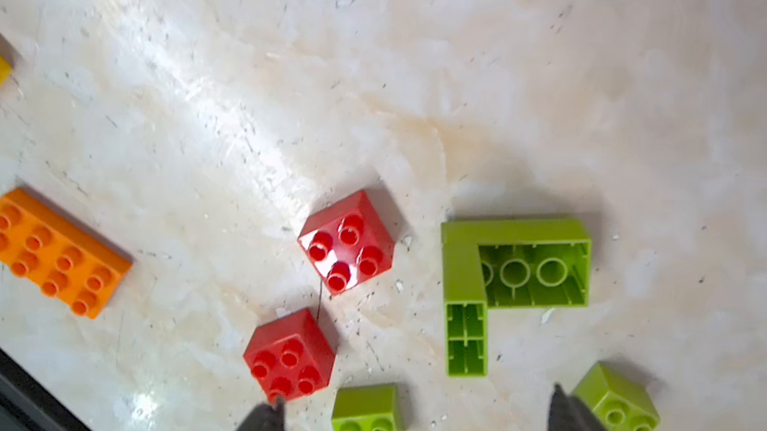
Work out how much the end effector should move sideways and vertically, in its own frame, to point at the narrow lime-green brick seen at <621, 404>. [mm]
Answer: In the tool frame, pointing the fingers straight at the narrow lime-green brick seen at <621, 404> calls for a shift of 97 millimetres right and 126 millimetres down.
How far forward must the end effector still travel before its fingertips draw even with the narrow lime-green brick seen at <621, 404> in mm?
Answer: Ignoring sideways offset, the narrow lime-green brick seen at <621, 404> is ahead of the fingertips along the gripper's axis by 103 millimetres.
